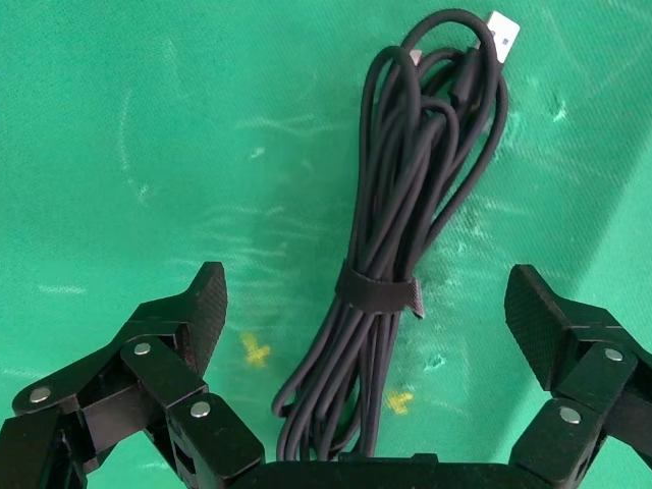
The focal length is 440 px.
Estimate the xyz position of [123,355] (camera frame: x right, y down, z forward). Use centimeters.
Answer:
(-4.8, 2.6, 10.6)

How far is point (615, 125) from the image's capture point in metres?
0.158

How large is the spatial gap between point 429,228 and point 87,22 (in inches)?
5.79

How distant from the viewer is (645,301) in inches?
6.73

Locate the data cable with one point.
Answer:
(383, 254)

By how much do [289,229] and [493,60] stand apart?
0.095 metres

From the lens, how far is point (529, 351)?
13.7 cm

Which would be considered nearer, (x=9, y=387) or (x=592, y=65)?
(x=592, y=65)

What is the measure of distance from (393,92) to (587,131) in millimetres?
75

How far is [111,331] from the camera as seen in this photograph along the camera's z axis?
0.193 meters

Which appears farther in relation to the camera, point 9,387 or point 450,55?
point 9,387

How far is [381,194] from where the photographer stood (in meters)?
0.150

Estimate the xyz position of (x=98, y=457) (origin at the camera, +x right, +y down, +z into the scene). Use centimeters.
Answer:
(-5.2, 4.9, 10.3)

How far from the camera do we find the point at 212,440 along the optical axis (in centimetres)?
7.9

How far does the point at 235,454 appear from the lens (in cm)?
7.6

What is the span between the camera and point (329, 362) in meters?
0.161

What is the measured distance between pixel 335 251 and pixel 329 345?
1.48 inches
